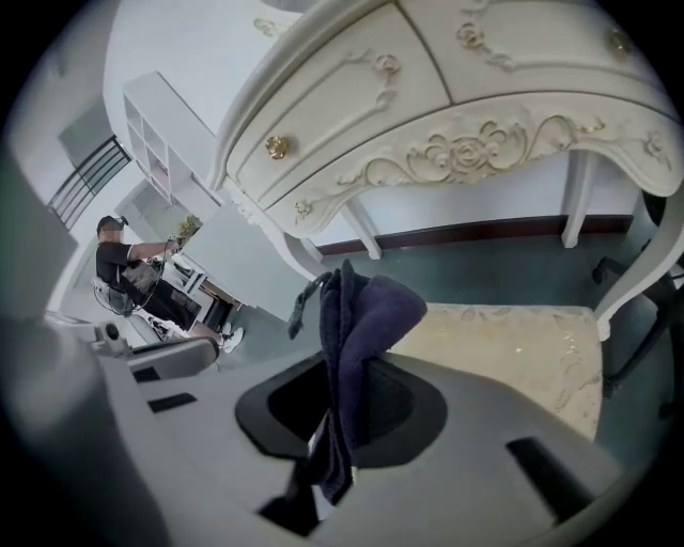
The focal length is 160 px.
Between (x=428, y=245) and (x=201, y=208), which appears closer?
(x=428, y=245)

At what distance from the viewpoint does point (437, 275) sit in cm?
66.3

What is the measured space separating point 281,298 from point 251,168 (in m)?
0.89

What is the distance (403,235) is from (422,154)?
0.69 metres

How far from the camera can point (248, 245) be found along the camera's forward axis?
84.8 centimetres

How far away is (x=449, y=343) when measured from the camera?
15.2 centimetres

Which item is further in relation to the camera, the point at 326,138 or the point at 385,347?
the point at 326,138

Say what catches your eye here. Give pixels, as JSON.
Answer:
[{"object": "dressing table", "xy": [450, 96]}, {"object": "cushioned seat", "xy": [523, 353]}]

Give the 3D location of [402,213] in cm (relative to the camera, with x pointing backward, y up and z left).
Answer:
(-70.9, 25.5, -27.5)

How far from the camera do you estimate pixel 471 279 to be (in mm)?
560

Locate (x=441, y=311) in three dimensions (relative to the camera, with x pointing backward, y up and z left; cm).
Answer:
(-17.9, -5.5, -12.2)

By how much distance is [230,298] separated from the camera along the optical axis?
5.405 ft

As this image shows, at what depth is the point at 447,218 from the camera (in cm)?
62.6

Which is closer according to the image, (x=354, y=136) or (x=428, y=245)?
(x=354, y=136)

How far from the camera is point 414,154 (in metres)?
0.15

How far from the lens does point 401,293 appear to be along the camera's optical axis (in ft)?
0.31

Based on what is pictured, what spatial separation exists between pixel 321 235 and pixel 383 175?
3.065 feet

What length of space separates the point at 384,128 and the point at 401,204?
0.59 meters
